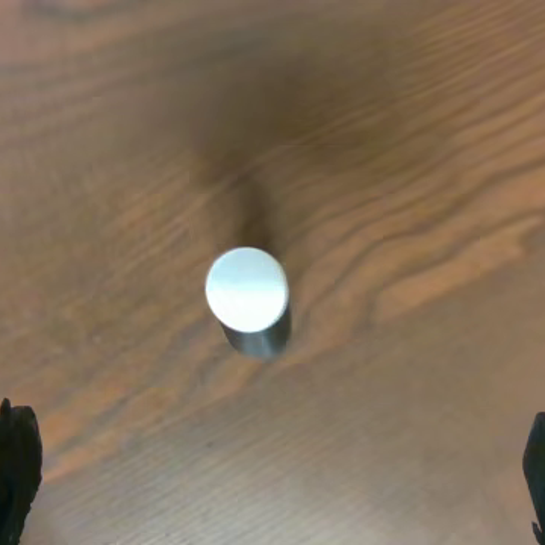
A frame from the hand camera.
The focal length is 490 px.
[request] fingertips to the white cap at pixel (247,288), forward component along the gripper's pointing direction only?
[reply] 85 mm
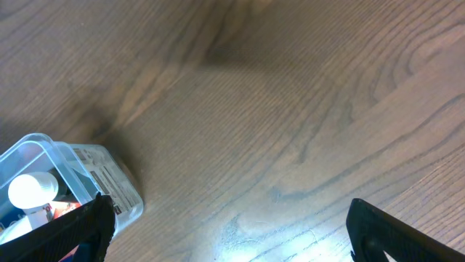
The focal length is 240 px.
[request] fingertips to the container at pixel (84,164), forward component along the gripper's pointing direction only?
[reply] 133 mm
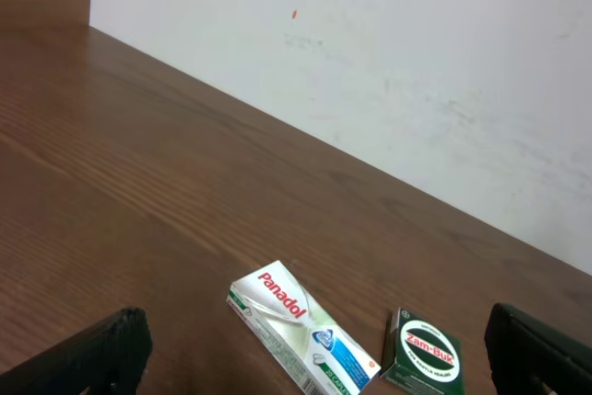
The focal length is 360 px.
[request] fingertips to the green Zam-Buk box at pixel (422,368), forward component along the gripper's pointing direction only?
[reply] 122 mm
